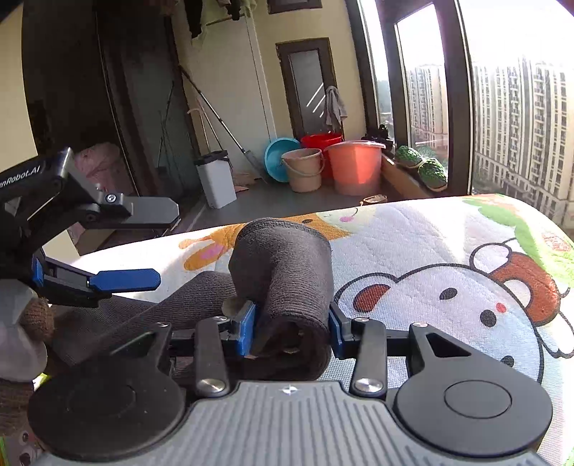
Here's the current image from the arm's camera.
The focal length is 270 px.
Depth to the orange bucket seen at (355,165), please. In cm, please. About 156.4 cm
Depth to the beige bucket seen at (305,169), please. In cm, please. About 175.0 cm
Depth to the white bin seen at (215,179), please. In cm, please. About 177.1 cm
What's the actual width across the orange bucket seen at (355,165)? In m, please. About 0.332 m
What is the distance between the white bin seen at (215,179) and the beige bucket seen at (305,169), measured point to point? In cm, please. About 62.2 cm
